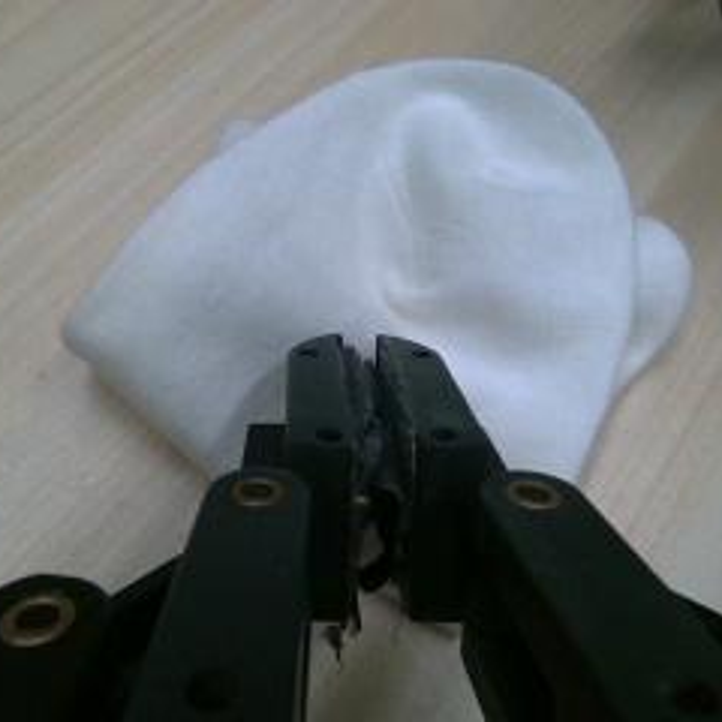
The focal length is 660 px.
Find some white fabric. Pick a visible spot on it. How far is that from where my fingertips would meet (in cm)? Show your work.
Where the fingertips would meet: at (359, 404), depth ≈ 11.4 cm
White fabric: at (413, 215), depth ≈ 11.8 cm
Forward = object depth - fingertip depth = 11.8 - 11.4 = 0.4 cm
Right of the fingertips ≈ 1.0 cm
Down from the fingertips ≈ -3.4 cm
Distance = √(forward² + right² + down²) = √(0.4² + 1.0² + (-3.4)²) = 3.6 cm
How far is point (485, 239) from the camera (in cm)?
11.3
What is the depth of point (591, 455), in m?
0.115
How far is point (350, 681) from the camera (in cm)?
9.9
